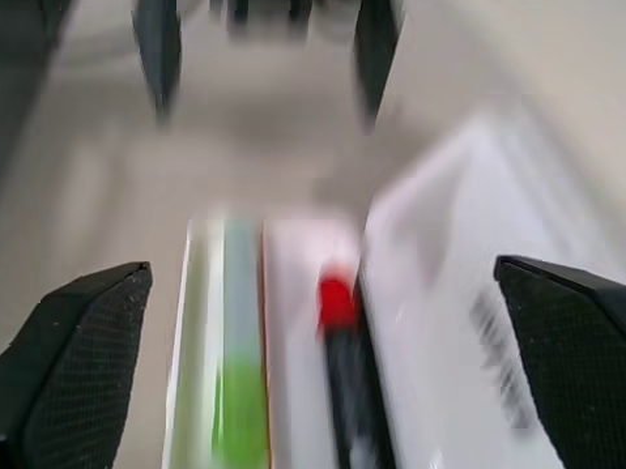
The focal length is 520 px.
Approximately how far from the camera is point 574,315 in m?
0.079

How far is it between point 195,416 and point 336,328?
71 millimetres

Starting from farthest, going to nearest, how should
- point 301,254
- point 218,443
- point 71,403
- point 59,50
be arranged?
point 59,50 → point 301,254 → point 218,443 → point 71,403

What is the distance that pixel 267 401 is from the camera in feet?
0.667

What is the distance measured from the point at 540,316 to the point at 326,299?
15.9 cm

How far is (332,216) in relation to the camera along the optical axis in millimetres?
292

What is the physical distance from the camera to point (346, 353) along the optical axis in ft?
0.730

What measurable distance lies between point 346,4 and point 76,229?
0.178 meters

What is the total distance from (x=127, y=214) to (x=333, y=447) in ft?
0.542

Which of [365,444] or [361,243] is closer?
[365,444]

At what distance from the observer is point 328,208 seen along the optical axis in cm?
29.6

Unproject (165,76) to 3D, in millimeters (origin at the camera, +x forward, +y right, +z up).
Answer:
(202, -59, 63)

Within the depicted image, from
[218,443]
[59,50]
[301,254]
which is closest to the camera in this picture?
[218,443]

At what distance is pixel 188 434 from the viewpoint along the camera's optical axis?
19.4 cm

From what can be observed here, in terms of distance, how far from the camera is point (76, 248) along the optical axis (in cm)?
25.9

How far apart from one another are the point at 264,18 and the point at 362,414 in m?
0.176

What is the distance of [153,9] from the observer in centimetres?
19.5

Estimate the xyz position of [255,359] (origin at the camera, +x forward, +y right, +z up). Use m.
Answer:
(0.212, -0.024, -0.052)

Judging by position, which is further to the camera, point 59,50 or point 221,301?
point 59,50

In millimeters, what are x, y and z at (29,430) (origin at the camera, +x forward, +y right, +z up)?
(55, -32, -22)

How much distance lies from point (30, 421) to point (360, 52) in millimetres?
209

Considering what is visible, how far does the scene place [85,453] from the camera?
0.067m

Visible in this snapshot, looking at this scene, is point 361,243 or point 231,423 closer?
point 231,423
